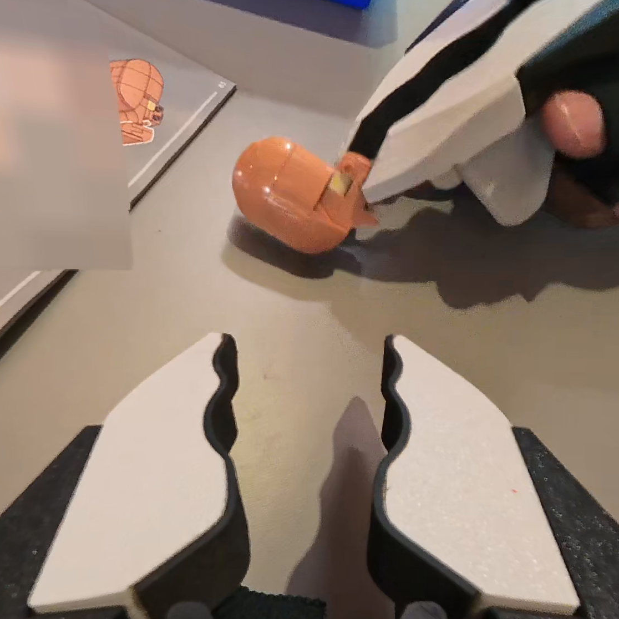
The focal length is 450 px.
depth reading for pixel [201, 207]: 195 mm
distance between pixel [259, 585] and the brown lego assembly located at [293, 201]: 133 mm
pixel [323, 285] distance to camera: 190 mm
